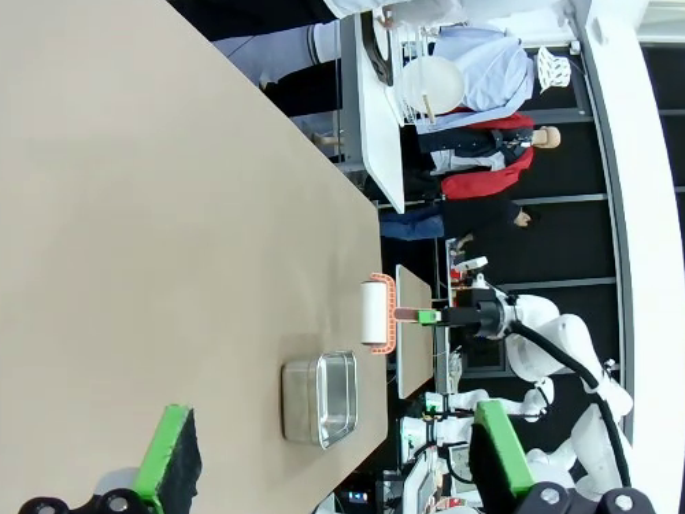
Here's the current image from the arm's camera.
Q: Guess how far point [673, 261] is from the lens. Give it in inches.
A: 154.2 in
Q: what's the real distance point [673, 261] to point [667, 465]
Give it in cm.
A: 189.9 cm
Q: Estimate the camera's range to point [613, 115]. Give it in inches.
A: 168.0 in
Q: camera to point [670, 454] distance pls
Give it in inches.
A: 143.5 in
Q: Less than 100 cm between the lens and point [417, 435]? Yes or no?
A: no
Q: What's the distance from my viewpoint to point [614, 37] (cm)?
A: 433.8 cm
